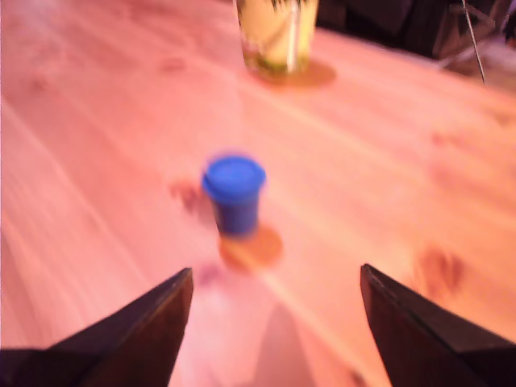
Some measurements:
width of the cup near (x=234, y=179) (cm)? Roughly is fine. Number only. 3
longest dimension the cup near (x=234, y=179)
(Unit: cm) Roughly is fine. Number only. 5
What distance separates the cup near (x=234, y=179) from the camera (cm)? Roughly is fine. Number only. 19
